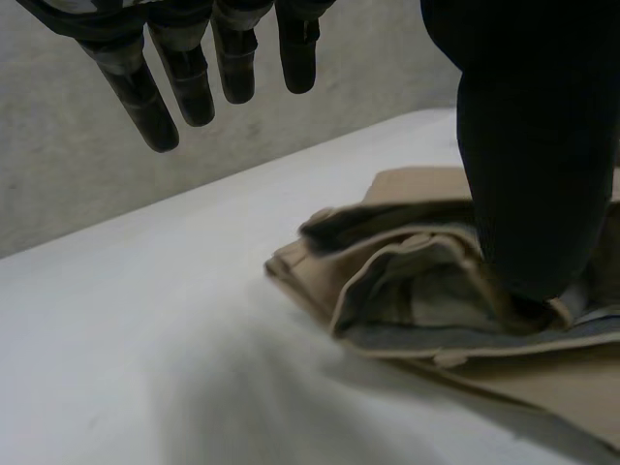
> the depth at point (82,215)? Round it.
About 26 inches from the camera.
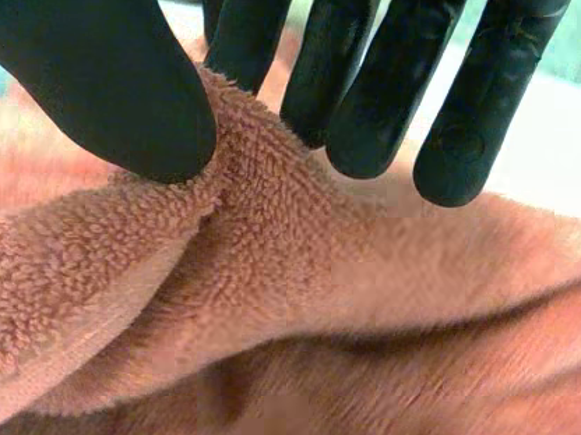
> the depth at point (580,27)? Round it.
About 25 inches from the camera.
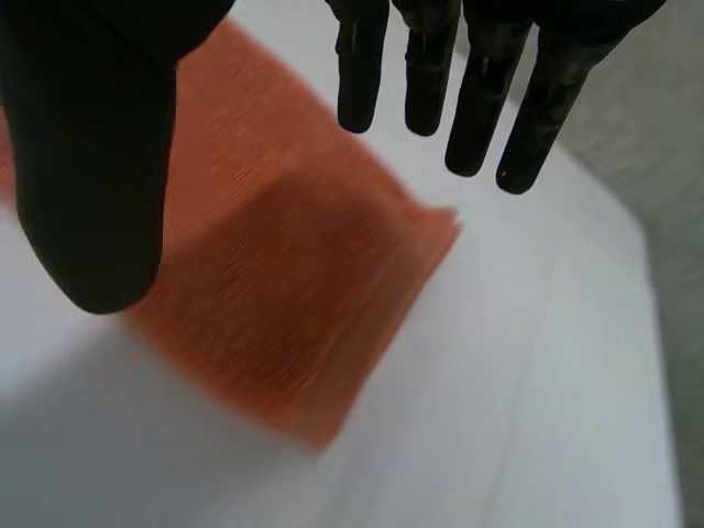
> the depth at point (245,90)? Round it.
About 11 inches from the camera.
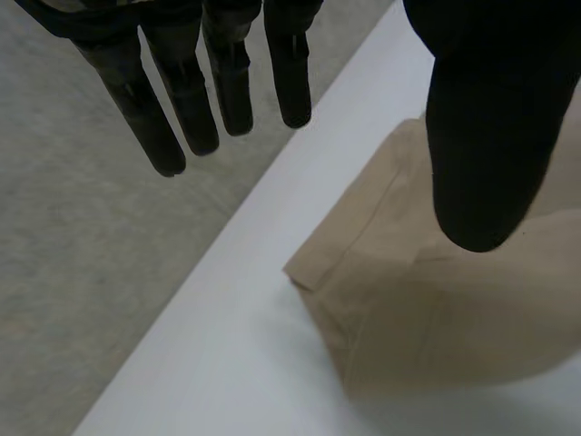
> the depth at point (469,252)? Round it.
About 8 inches from the camera.
